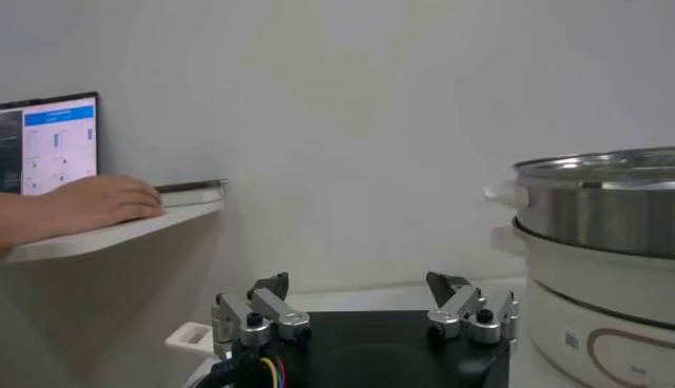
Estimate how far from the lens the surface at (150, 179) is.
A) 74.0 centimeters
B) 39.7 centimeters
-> A
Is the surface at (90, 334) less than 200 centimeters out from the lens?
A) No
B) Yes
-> B
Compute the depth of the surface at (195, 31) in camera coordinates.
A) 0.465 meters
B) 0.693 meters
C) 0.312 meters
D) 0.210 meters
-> B
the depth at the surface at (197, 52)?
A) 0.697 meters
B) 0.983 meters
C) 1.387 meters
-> A
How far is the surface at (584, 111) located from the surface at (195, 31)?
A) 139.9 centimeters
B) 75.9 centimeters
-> B
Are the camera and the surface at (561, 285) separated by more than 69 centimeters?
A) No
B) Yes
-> A
